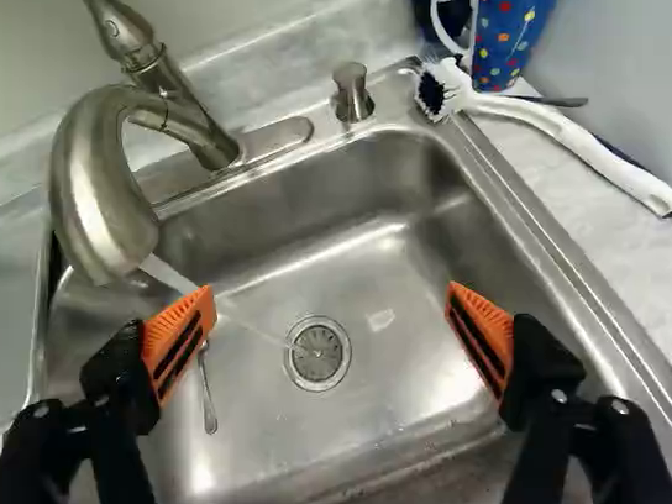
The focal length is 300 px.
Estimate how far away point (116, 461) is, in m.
0.085
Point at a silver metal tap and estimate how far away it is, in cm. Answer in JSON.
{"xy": [125, 32], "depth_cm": 24.8}
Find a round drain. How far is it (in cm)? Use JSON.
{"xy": [318, 362], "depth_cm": 48.2}
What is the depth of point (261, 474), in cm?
42.6
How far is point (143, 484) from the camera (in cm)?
8.0
